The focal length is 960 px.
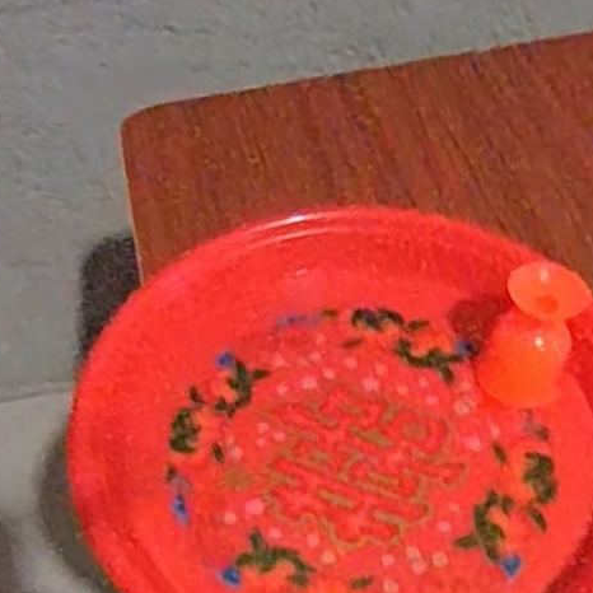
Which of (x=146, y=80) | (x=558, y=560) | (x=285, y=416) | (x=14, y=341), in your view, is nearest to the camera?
(x=558, y=560)

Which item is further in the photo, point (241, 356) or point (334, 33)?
point (334, 33)

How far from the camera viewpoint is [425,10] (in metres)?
0.862

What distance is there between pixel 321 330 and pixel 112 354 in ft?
0.352

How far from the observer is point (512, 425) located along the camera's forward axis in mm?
455

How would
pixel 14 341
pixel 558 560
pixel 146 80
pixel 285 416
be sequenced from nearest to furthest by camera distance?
pixel 558 560
pixel 285 416
pixel 146 80
pixel 14 341

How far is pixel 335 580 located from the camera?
1.326 ft

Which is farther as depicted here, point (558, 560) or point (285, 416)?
point (285, 416)

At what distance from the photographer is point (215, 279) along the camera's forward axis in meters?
0.503

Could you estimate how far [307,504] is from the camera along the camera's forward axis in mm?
430

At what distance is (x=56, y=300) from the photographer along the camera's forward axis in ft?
3.408

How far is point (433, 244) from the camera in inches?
20.20

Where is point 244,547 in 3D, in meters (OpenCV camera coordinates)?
(-0.022, 0.111, 0.416)

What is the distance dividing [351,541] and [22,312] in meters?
0.705

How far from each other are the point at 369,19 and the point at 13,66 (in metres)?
0.308

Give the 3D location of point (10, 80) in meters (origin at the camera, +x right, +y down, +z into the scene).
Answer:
(-0.247, -0.186, 0.831)

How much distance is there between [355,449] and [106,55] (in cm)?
51.1

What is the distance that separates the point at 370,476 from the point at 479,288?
0.391 ft

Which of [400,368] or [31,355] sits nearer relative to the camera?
[400,368]

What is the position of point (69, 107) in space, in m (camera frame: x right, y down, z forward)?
(-0.203, -0.168, 0.862)

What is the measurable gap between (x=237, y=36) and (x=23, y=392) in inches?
20.10

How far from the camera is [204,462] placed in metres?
0.448

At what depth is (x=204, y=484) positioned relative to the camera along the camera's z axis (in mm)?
440
